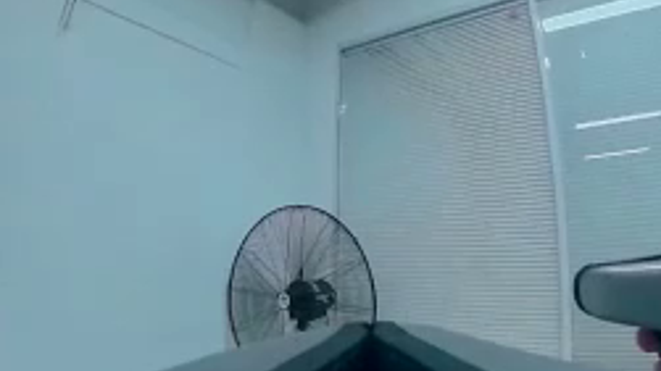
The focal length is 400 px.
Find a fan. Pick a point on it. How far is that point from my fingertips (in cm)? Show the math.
Where the fingertips would meet: at (399, 319), depth ~ 11.0 cm
Fan: at (301, 274), depth ~ 167.2 cm
Forward = object depth - fingertip depth = 167.2 - 11.0 = 156.2 cm
Right of the fingertips ~ -31.6 cm
Down from the fingertips ~ 55.4 cm
Distance = sqrt(forward**2 + right**2 + down**2) = sqrt(156.2**2 + (-31.6)**2 + 55.4**2) = 168.7 cm
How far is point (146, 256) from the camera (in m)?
1.505
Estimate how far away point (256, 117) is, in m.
2.167
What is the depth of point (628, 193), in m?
1.409
